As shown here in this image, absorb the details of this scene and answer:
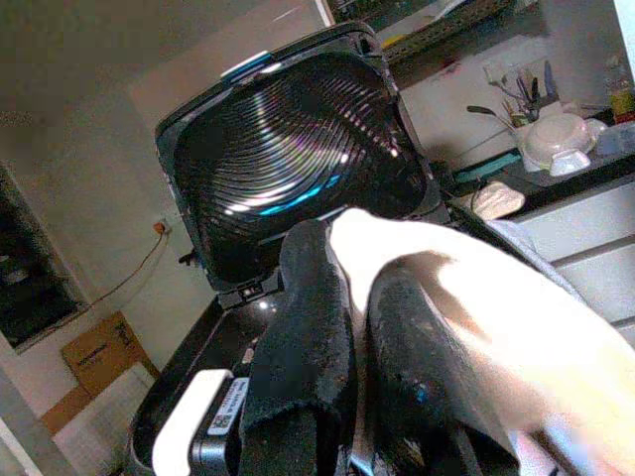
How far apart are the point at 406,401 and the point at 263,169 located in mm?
657

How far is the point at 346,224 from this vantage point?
0.083 meters

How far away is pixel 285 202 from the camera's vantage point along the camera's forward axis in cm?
69.9

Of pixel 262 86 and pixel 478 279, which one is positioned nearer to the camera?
pixel 478 279

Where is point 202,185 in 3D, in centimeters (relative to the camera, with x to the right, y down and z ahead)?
(-20.7, -8.5, 72.5)

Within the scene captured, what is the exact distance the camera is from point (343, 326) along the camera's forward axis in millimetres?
64

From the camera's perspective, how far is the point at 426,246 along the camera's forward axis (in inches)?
3.21

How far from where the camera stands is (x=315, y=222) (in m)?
0.099

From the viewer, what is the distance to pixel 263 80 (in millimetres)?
646

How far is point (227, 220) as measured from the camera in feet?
2.422

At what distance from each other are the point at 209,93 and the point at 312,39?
189mm

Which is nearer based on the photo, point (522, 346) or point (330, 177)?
point (522, 346)

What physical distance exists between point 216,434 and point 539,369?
0.090 m

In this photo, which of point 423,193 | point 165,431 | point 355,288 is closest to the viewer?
point 355,288

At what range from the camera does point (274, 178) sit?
692mm

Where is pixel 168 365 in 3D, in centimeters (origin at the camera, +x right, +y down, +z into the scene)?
(-26.3, 23.3, 70.6)

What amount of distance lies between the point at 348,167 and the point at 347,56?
0.173m

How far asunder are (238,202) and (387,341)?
26.70 inches

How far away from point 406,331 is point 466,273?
2.4 cm

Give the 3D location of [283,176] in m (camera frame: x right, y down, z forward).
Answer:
(-0.058, -0.098, 0.688)

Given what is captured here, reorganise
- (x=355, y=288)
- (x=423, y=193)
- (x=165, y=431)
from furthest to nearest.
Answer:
(x=423, y=193)
(x=165, y=431)
(x=355, y=288)

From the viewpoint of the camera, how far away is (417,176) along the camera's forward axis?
0.645 m

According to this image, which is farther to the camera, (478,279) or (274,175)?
(274,175)
